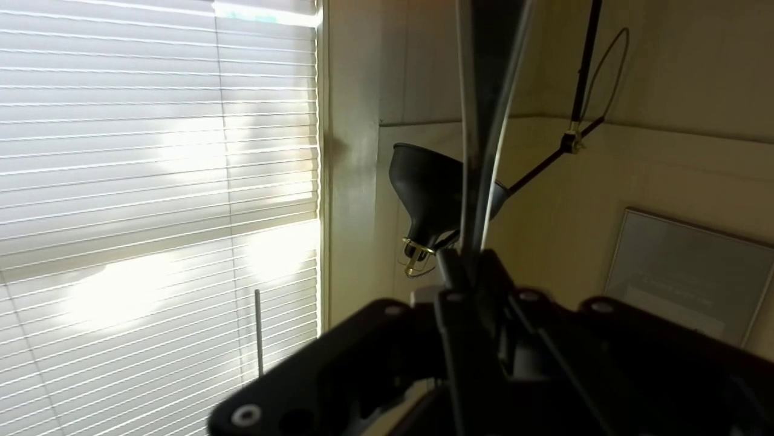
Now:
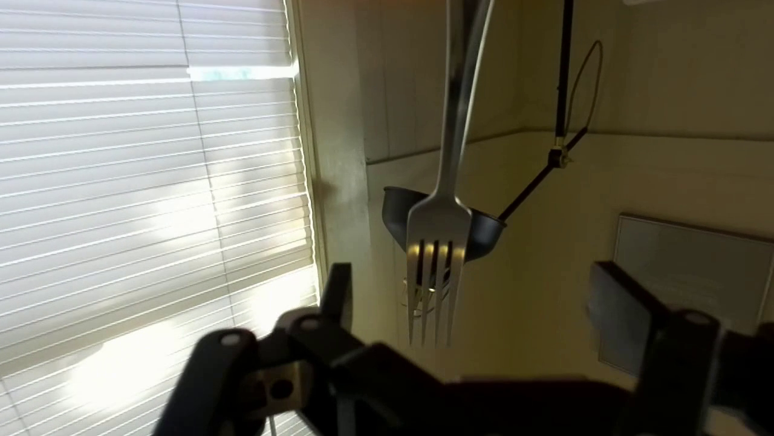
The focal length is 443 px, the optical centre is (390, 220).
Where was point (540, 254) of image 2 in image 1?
[542, 241]
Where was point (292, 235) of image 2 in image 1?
[299, 186]
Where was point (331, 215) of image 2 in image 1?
[339, 172]
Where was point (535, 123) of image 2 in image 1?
[552, 109]
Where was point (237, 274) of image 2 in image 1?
[242, 217]
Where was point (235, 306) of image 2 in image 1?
[236, 249]
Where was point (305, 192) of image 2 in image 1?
[315, 145]
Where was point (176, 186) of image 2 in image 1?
[190, 120]
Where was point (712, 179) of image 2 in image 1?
[723, 179]
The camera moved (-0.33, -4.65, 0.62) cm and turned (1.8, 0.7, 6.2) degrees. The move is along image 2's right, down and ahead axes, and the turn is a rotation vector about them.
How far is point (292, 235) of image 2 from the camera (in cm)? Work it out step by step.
In image 1: (299, 186)
Lens distortion: small
Without the rotation = (299, 186) rotated by (-1.8, -0.7, -6.2) degrees = (291, 210)
Disparity in y = 210 - 235 = -25 px
Pixels from centre = 210 - 220 = -10 px
Depth = (focal length * move down - pixels from centre * move ahead) / disparity = (443 * (-4.65) - (-10) * 0.62) / (-25) = (-2059.95 - (-6.2)) / (-25) = -2053.75 / (-25) = 82.2 cm
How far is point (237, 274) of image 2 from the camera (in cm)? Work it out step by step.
In image 1: (242, 217)
Lens distortion: small
Without the rotation = (242, 217) rotated by (-1.8, -0.7, -6.2) degrees = (237, 247)
Disparity in y = 247 - 274 = -27 px
Pixels from centre = 247 - 220 = 27 px
Depth = (focal length * move down - pixels from centre * move ahead) / disparity = (443 * (-4.65) - 27 * 0.62) / (-27) = (-2059.95 - 16.74) / (-27) = -2076.69 / (-27) = 76.9 cm
